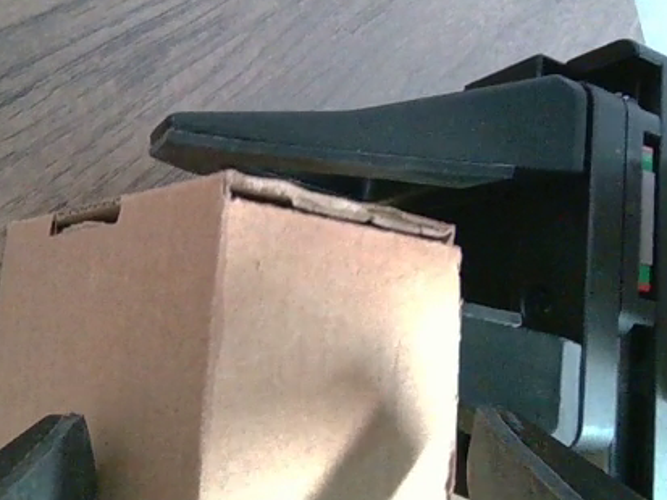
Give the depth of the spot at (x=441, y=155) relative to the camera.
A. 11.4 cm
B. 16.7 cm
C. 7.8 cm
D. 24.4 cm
A.
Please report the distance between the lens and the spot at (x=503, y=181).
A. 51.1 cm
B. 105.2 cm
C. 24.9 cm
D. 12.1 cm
D.
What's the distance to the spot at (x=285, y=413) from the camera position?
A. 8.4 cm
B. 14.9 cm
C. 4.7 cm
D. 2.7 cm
A.
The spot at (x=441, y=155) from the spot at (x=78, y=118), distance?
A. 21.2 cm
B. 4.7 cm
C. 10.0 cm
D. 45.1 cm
C.
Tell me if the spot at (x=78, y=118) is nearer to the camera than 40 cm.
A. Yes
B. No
A.
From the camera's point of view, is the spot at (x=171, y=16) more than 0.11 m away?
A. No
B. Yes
B.
